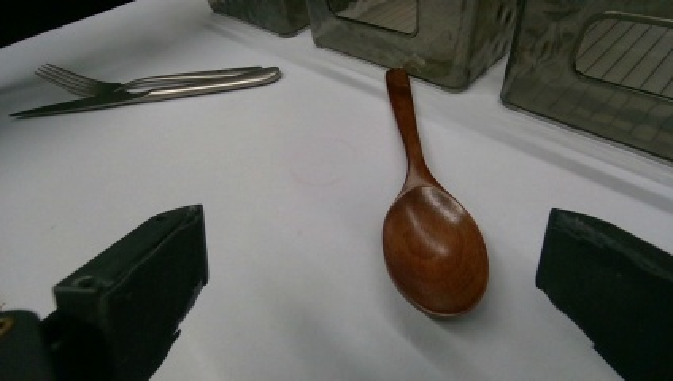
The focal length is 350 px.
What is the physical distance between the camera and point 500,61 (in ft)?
0.797

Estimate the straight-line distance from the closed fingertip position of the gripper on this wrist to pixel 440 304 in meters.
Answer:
0.046

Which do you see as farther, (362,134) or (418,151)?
(362,134)

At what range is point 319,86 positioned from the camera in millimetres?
255

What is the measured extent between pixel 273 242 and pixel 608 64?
9.32 inches

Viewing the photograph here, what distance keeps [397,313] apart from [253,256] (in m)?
0.072

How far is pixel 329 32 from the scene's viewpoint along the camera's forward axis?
27.8cm

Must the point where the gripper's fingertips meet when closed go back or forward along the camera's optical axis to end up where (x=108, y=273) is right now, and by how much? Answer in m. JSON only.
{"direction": "back", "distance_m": 0.056}

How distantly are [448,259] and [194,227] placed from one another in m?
0.096

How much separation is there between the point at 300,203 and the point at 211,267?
0.174 ft

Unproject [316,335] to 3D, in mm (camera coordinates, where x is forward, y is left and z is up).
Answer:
(134, 8, -57)

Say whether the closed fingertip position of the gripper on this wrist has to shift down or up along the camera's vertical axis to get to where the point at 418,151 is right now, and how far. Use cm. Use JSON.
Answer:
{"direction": "up", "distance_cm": 2.7}

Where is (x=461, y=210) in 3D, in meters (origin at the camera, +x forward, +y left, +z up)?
(0.147, -0.053, -0.009)

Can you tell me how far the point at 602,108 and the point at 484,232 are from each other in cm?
9.2

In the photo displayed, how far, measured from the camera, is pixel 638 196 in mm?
154

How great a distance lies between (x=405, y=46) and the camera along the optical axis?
0.762 feet

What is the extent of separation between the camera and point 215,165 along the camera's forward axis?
0.215 m

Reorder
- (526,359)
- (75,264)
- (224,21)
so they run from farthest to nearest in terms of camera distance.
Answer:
(224,21) > (75,264) > (526,359)

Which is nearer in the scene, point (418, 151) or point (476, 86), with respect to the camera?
point (418, 151)

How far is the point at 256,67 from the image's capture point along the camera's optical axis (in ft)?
0.934

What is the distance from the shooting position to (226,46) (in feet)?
1.091

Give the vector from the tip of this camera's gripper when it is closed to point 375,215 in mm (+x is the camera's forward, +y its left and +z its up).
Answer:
(55, -10, -5)

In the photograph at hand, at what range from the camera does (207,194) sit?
0.650ft

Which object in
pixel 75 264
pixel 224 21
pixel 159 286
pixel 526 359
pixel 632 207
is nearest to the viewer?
pixel 159 286

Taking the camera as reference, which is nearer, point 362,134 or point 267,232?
point 267,232

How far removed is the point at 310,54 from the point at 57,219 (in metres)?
0.215

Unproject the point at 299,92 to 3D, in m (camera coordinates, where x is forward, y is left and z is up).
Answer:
(0.255, 0.027, 0.072)
